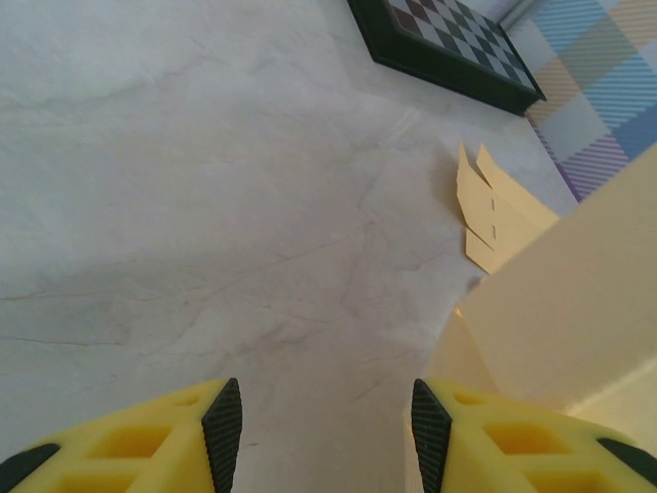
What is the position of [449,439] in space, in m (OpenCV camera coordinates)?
(0.022, 0.033, 0.070)

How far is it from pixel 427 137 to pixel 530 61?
465 millimetres

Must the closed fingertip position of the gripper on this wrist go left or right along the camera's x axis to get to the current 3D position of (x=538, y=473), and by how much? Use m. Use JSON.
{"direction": "right", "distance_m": 0.030}

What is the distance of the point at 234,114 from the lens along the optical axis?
12.05 inches

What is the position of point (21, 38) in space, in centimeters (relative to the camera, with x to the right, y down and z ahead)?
(-17.9, -12.4, 23.8)

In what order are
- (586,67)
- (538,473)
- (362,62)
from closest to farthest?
(538,473), (362,62), (586,67)

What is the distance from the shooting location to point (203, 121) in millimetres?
286

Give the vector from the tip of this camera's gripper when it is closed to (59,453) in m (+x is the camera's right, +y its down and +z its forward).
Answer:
(-0.040, -0.004, -0.033)

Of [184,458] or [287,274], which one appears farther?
[287,274]

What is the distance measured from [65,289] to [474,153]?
47.1 centimetres

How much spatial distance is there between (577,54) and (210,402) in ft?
2.815

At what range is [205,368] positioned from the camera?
20.8 cm

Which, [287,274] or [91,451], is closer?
[91,451]

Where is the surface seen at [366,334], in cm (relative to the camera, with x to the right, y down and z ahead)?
(3.0, 5.9, 27.7)

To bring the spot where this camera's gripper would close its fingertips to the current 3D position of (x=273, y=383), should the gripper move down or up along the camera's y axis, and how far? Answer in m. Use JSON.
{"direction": "down", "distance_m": 0.041}

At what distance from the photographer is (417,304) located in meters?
0.320

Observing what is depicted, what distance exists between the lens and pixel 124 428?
0.069 meters

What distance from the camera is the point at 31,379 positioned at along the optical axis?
0.167 meters

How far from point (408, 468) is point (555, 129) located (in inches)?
27.80

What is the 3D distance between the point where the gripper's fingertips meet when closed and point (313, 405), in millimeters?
150

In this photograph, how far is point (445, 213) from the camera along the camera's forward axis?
40.5 centimetres

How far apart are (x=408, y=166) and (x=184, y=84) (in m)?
0.223

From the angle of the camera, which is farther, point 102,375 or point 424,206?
point 424,206

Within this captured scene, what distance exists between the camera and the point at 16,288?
0.179m

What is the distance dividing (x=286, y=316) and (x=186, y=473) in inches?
7.45

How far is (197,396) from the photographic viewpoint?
3.12 inches

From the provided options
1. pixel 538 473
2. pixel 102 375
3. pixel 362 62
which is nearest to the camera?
pixel 538 473
